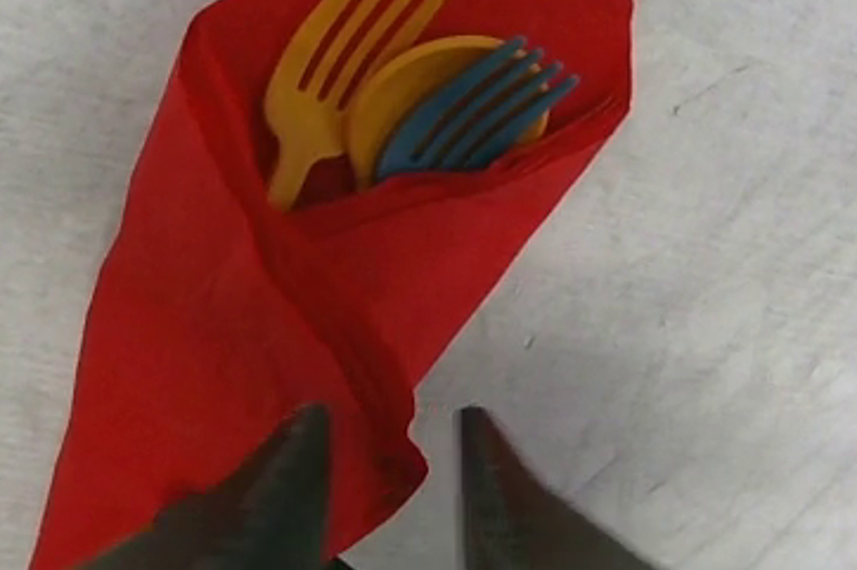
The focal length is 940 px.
If the arms must not cross, with one working from the image's left and the other from its right, which object goes to the left arm, the blue fork @ (462, 128) or the yellow fork @ (304, 105)?
Answer: the yellow fork
If I exchange the positions of the yellow fork @ (304, 105) and the blue fork @ (462, 128), which way does the blue fork @ (462, 128) travel in this photo, right or left?
Answer: left
Starting from the middle of the photo, should the arm slide left or right to avoid the napkin @ (240, 311)?
Answer: right
